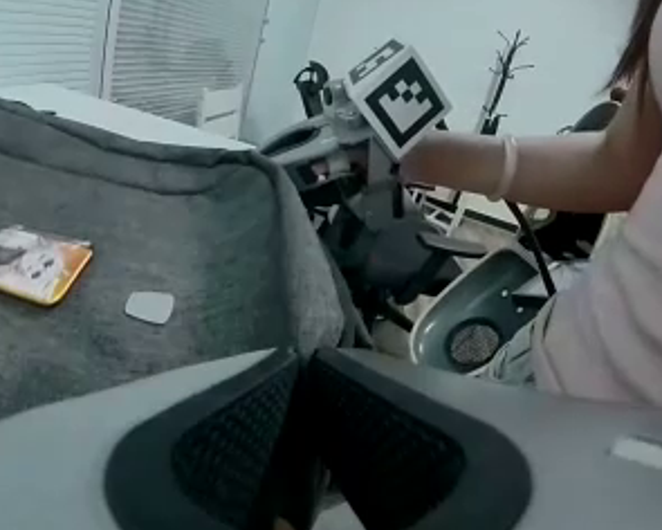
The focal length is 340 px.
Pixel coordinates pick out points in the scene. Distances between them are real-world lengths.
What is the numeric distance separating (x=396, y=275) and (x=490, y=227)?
7.965ft

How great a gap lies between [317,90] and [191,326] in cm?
179.5

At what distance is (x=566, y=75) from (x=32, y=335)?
3.513 meters

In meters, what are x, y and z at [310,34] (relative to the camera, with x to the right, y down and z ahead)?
(-0.142, -1.852, 2.329)

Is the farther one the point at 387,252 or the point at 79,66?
the point at 387,252

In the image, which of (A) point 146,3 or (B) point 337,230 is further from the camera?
(B) point 337,230

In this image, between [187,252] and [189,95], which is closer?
[187,252]

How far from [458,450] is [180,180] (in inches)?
9.61

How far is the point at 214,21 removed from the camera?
1.062 metres

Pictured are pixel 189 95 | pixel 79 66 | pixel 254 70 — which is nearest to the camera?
pixel 79 66

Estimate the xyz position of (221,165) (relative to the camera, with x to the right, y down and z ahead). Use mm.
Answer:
(-87, -77, 249)

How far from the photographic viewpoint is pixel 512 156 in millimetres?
278

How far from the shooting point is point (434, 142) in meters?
0.284

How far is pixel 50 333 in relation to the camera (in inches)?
5.02

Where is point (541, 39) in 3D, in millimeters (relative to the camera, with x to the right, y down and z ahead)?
(1851, -1797, 2222)

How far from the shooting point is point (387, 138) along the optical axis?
0.242m

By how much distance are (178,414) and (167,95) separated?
1256 millimetres

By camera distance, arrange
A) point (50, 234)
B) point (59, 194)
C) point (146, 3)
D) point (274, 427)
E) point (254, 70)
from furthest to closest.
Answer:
point (254, 70) > point (146, 3) > point (59, 194) > point (50, 234) > point (274, 427)

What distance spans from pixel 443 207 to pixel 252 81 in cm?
211.6

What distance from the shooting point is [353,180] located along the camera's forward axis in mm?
291

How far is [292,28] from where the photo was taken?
190.4cm

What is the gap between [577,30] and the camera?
2.125 metres

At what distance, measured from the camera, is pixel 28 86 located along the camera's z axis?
19.31 inches
